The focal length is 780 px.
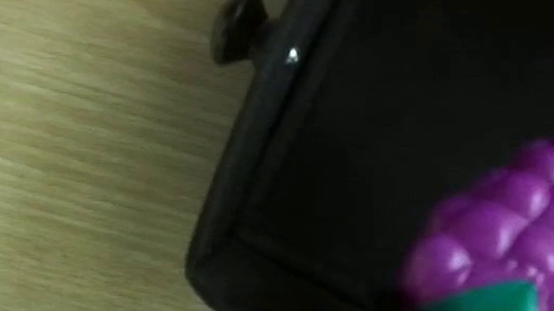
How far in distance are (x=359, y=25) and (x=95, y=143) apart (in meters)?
0.10

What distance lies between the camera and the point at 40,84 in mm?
281

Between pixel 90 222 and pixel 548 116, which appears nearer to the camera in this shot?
pixel 548 116

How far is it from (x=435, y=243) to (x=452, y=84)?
0.342ft

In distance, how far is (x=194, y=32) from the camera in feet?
0.89

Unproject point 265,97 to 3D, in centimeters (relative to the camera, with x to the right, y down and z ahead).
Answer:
(-0.3, -1.5, 20.5)

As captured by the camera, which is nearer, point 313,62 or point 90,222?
point 313,62

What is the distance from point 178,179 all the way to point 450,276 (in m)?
0.14

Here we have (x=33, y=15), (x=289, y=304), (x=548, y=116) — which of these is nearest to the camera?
(x=289, y=304)

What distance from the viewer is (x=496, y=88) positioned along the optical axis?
24.9cm

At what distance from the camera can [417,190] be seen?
0.840ft

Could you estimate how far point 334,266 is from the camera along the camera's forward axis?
0.26m

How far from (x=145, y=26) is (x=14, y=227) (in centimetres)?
8.5

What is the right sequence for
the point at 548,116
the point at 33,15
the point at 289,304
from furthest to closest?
1. the point at 33,15
2. the point at 548,116
3. the point at 289,304

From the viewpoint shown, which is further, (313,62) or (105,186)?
(105,186)

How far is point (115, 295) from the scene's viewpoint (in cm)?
28.3

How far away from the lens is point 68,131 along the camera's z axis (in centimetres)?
28.1

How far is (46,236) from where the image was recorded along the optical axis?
28.6cm

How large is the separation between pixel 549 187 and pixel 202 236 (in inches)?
3.50

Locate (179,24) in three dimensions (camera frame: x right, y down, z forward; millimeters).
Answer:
(-31, -43, 271)

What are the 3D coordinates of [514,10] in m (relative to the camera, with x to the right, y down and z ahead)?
(0.075, -0.046, 0.246)

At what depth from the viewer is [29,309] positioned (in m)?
0.29
